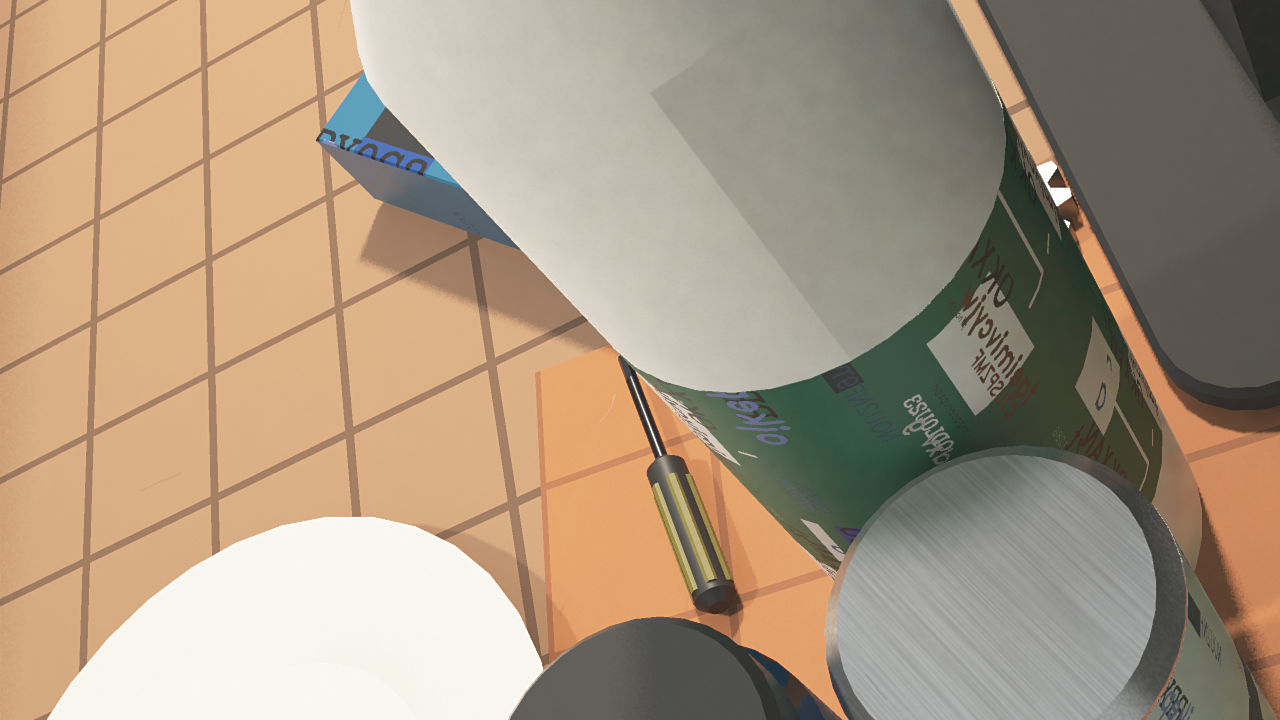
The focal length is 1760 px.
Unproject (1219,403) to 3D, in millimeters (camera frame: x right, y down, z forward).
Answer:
(145, 11, 439)

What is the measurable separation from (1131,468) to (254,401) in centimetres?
34.2

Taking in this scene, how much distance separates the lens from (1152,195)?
0.473 metres

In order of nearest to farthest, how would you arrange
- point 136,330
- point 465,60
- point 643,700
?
point 465,60, point 643,700, point 136,330

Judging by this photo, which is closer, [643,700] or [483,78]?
[483,78]

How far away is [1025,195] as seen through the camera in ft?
1.065

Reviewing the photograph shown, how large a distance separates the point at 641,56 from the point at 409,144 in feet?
1.145

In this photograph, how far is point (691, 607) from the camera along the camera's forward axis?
488 mm

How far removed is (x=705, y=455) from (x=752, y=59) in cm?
26.7

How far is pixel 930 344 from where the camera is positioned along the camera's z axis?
12.35 inches

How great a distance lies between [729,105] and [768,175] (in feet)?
0.055

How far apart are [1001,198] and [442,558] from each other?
0.842 ft

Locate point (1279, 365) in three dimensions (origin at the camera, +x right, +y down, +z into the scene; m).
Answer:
(0.156, 0.001, 0.430)

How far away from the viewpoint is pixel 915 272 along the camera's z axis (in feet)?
0.987

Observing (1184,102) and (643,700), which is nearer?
(643,700)

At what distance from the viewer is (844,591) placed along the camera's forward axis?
1.065 feet

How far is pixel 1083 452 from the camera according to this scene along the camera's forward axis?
363 millimetres

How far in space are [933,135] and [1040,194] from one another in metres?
0.053

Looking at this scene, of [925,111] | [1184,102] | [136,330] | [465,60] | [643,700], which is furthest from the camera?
[136,330]

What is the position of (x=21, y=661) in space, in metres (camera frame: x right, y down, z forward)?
(-0.215, 0.105, 0.612)

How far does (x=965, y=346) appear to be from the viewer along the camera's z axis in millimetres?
320

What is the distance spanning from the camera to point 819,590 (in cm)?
47.1
